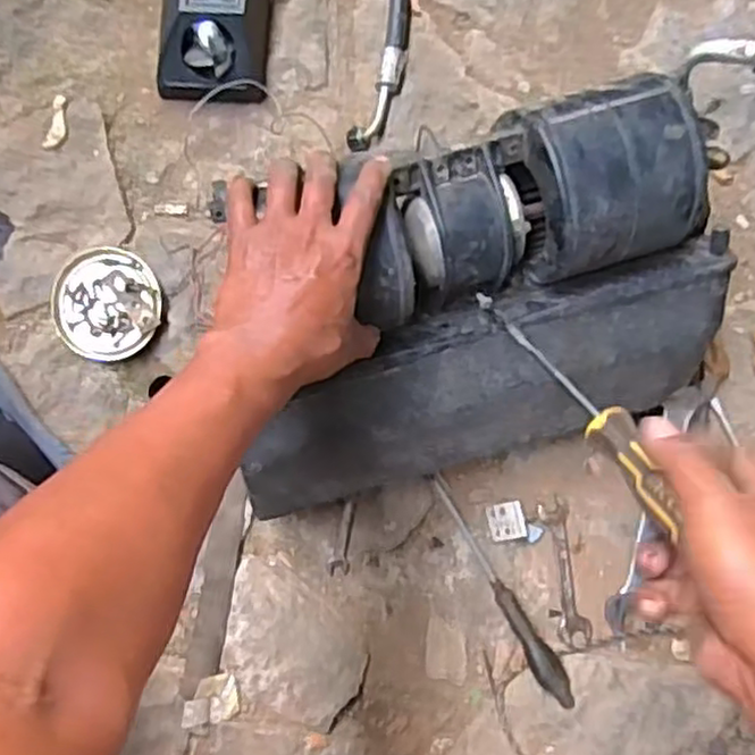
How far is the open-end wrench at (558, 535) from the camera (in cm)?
77.8
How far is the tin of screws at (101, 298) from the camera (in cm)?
76.7
